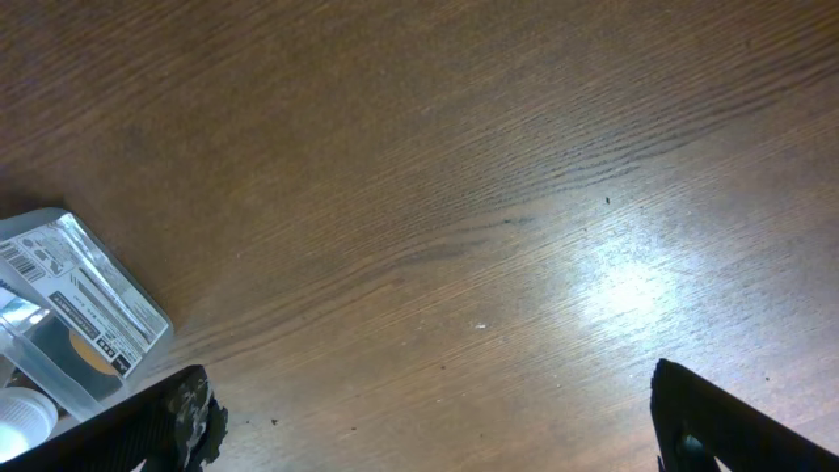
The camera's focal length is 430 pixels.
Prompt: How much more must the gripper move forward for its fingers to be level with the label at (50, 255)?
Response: 12.9 cm or so.

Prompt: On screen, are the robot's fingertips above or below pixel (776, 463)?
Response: In the shot, the robot's fingertips are above pixel (776, 463).

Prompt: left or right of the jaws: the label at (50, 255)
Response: Left!

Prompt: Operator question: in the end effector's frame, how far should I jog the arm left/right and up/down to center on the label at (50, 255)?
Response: The gripper should go 19.8 cm to the left and 3.3 cm down.

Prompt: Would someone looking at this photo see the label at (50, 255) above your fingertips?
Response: Yes.

